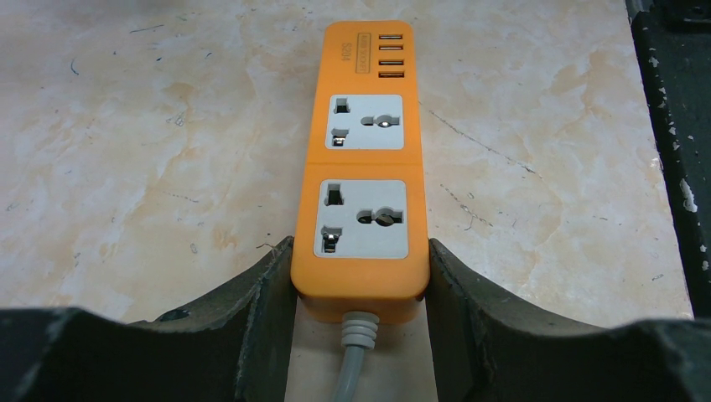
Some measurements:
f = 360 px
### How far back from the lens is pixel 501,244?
16.7 cm

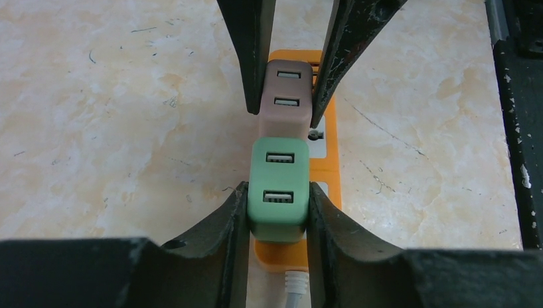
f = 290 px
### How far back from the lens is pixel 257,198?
11.8 cm

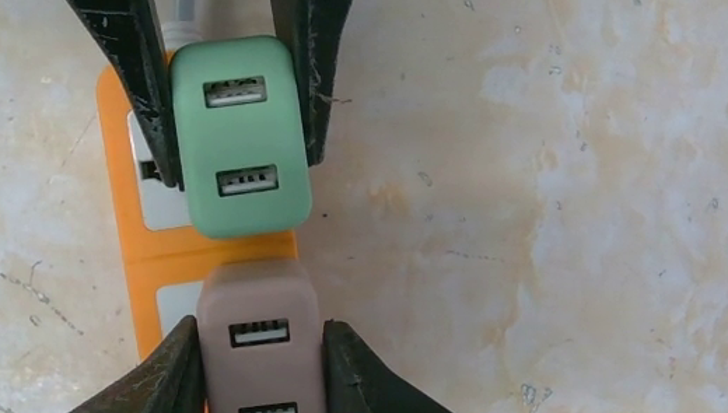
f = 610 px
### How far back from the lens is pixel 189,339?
12.1 cm

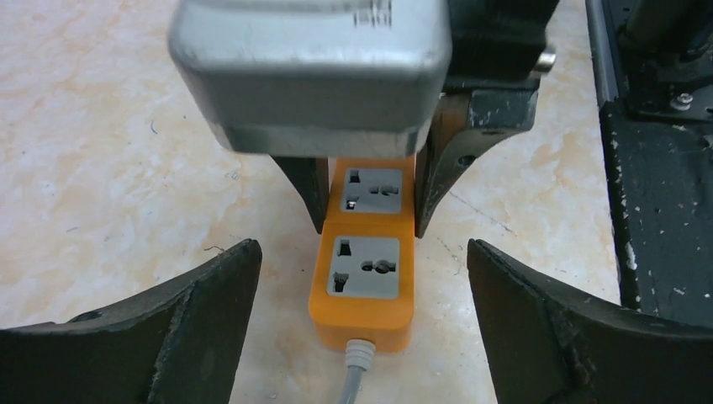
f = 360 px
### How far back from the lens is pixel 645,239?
22.6 cm

